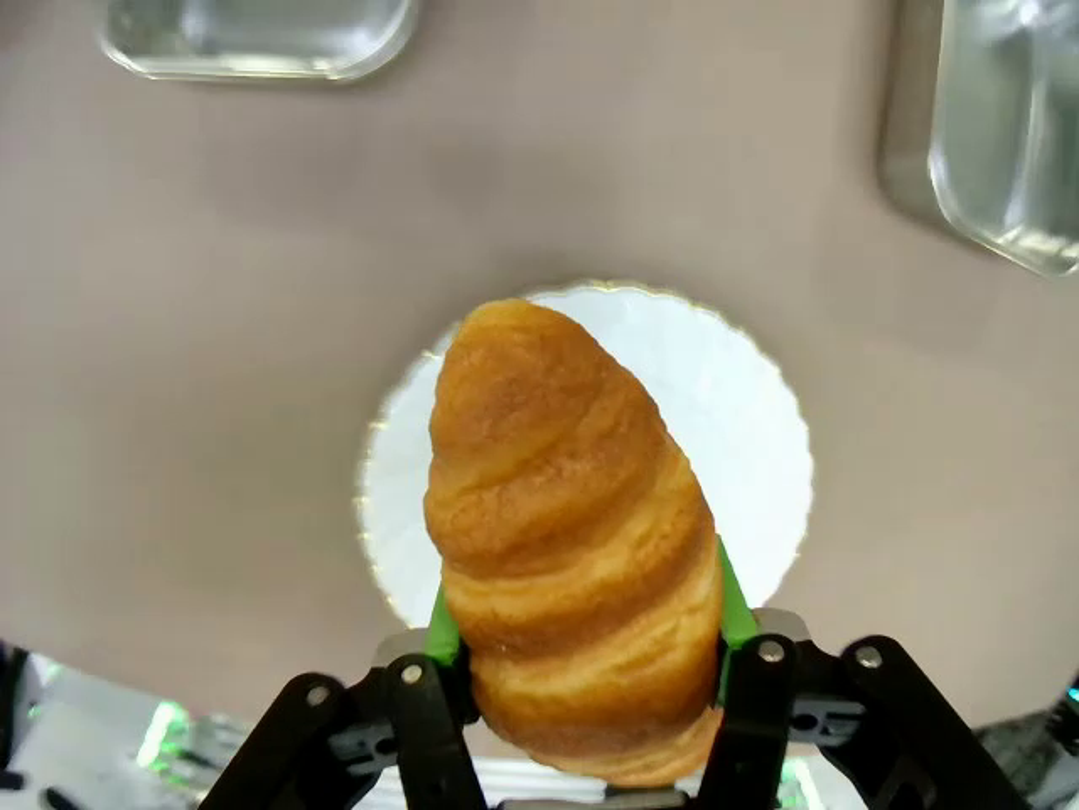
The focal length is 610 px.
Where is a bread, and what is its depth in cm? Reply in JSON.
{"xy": [570, 527], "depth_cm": 9.6}
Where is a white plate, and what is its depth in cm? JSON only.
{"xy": [729, 405], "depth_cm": 27.5}
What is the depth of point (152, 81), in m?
0.208
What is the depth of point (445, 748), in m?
0.084
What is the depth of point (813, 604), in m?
0.342
